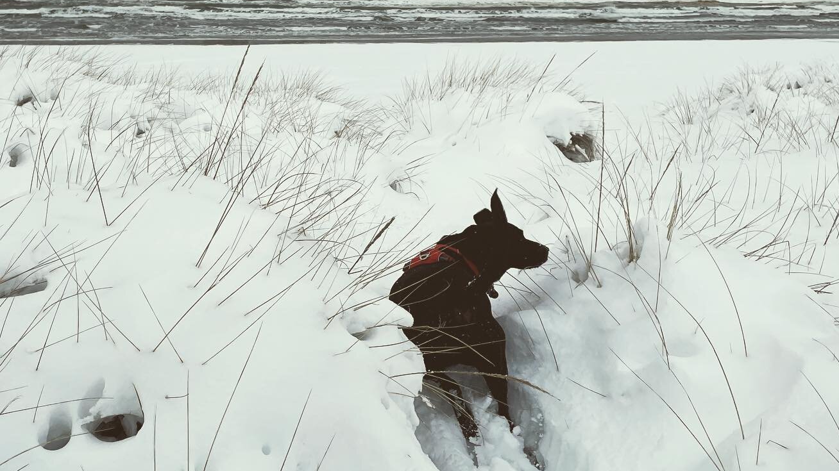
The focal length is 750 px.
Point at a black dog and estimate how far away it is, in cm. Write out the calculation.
Pixel: (466, 304)
Opposite edges: (462, 432), (495, 190)
Size in the image = sqrt((495 - 462)^2 + (432 - 190)^2) = 244 px
Real size: about 71.5 cm
Distance from the camera = focal length * real size / size in the image = 750 * 71.5 / 244 = 219.8 cm
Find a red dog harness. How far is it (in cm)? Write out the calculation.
Pixel: (450, 256)
Opposite edges: (419, 253), (496, 289)
Size in the image = sqrt((496 - 419)^2 + (289 - 253)^2) = 85 px
Real size: about 25.2 cm
Distance from the camera = focal length * real size / size in the image = 750 * 25.2 / 85 = 222.4 cm
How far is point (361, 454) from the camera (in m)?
1.71
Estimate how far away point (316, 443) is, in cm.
167.7
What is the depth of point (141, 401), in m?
1.60
